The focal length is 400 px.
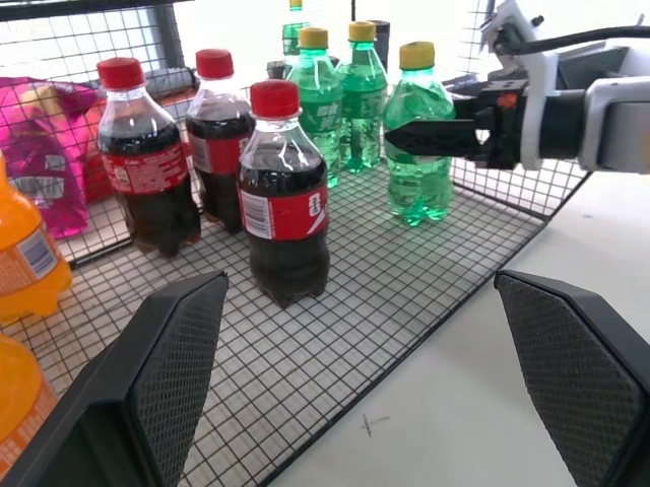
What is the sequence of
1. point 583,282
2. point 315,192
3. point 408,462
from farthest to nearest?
point 583,282 → point 315,192 → point 408,462

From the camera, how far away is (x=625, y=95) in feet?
0.776

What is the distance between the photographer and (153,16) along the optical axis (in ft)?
2.626

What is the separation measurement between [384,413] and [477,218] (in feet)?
0.791

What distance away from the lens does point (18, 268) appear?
0.270 metres

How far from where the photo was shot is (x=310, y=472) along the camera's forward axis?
0.686ft

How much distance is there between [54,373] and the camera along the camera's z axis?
261mm

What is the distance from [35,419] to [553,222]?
425mm

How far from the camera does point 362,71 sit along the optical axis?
41.8cm

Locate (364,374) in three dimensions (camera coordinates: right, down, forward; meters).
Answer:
(0.025, 0.083, 0.256)

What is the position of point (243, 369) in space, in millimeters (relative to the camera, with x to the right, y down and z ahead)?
(-53, 81, 262)

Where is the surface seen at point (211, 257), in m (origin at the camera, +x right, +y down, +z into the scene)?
(-0.100, 0.010, 0.356)

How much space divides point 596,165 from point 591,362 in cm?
24.3

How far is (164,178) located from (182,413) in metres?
0.267

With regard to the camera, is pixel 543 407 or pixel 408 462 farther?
pixel 408 462

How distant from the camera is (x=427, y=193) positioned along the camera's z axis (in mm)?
377

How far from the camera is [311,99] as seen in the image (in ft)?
1.233

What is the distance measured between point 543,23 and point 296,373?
0.275m

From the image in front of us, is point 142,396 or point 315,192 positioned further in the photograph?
point 315,192

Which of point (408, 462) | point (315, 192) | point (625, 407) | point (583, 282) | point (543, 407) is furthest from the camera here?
point (583, 282)

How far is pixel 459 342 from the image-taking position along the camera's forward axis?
0.903 feet

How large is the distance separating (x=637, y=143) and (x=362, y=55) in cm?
27.0

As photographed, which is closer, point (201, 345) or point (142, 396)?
point (142, 396)
